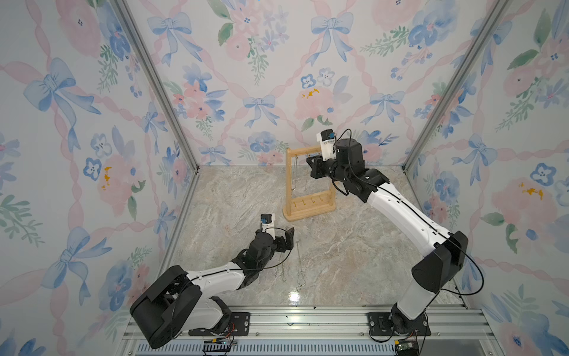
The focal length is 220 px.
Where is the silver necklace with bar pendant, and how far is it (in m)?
(296, 194), 1.114 m
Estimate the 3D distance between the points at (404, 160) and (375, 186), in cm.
83.6
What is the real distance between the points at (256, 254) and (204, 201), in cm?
56.7
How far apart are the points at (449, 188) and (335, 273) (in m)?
0.612
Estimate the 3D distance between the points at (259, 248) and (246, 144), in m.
0.672
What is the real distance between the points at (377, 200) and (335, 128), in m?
0.634
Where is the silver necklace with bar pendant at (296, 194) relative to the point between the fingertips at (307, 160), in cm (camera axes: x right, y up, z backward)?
-2.6, -12.7, -33.2
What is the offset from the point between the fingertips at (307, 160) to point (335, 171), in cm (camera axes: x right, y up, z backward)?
7.1, -5.2, 13.4
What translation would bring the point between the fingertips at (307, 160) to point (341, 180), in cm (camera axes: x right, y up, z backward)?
8.6, -7.9, 14.0
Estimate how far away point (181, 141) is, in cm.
109.9
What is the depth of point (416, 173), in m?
1.193
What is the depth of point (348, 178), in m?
0.593
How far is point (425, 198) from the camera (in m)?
1.109
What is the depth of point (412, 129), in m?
1.087
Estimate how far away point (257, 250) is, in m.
0.638
